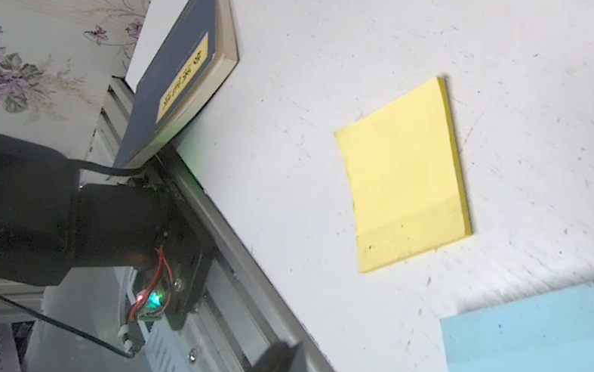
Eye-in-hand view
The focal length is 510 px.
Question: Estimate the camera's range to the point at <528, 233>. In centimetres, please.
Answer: 20.2 cm.

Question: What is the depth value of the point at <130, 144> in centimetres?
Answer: 56.7 cm.

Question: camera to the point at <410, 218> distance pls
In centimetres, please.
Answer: 25.7 cm.

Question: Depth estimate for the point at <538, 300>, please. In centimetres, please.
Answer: 18.5 cm.

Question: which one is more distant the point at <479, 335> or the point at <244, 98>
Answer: The point at <244, 98>.

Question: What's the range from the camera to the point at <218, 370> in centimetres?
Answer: 40.1 cm.

